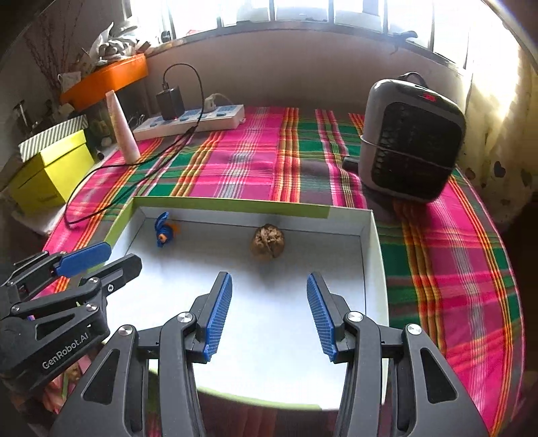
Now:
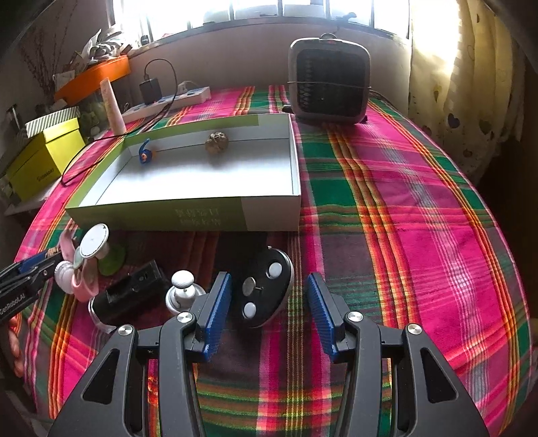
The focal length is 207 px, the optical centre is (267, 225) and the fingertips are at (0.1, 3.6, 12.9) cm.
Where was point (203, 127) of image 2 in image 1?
[246, 207]
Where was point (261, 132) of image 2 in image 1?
[327, 224]
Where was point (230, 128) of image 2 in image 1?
[286, 217]
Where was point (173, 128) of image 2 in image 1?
[202, 197]
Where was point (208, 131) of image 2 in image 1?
[254, 215]
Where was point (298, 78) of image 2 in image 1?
[380, 141]
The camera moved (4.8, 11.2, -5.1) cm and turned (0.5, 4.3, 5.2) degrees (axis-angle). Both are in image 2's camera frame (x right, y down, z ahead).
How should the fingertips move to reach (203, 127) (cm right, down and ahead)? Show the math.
Same point in image 1: (246, 207)
Lens distortion: too large to triangulate
Depth: about 22.8 cm
Right of the camera: about -8.0 cm
Down from the camera: about -12.2 cm
Offset = (right, down, depth) - fingertips = (-8.0, -12.2, 22.8) - (0.1, 3.6, 12.9) = (-8.1, -15.8, 9.9) cm
Between the fingers? no
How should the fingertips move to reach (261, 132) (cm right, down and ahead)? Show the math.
Same point in image 1: (327, 224)
Lens distortion: too large to triangulate
Depth: about 23.5 cm
Right of the camera: about -0.8 cm
Down from the camera: about -11.4 cm
Offset = (right, down, depth) - fingertips = (-0.8, -11.4, 23.5) - (0.1, 3.6, 12.9) = (-0.9, -15.0, 10.6) cm
Between the fingers? no
